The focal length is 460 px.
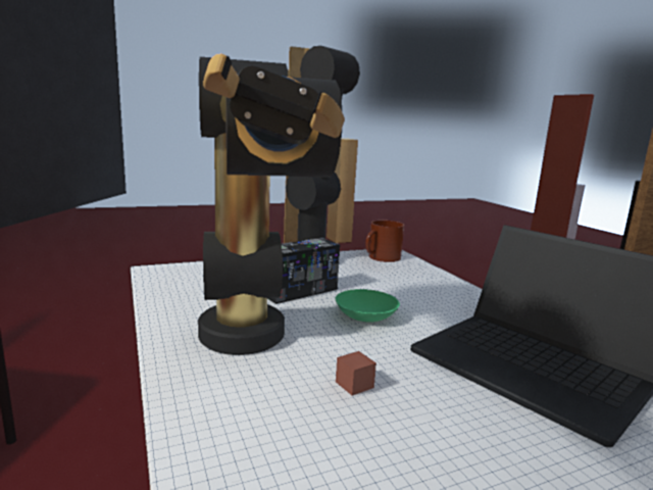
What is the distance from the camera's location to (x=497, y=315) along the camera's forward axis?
0.847 m

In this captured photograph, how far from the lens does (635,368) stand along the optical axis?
0.689m

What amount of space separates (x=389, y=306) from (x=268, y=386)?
337 mm

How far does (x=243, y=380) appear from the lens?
644mm

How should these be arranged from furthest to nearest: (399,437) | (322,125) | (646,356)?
(646,356), (399,437), (322,125)

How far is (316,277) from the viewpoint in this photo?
96.0 cm

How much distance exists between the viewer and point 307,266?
0.938 meters

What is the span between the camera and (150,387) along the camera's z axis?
61.5 cm

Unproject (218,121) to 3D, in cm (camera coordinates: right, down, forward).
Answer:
(-14.6, -16.6, 61.8)

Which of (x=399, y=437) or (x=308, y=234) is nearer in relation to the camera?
(x=399, y=437)

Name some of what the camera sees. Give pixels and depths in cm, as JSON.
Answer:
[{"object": "block", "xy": [355, 373], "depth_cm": 61.3}, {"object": "bowl", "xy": [366, 304], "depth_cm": 91.5}, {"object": "laptop", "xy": [559, 332], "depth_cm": 77.0}, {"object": "box", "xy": [308, 268], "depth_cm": 94.1}]

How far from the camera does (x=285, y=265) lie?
90.2 centimetres

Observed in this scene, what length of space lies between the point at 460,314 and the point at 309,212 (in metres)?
0.437

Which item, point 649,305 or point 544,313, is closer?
point 649,305

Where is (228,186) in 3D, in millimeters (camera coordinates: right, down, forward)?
(-142, -85, 661)

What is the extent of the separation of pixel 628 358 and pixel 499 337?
186 millimetres

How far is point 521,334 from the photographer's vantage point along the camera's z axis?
2.651 feet

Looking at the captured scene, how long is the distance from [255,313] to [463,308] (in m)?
0.448
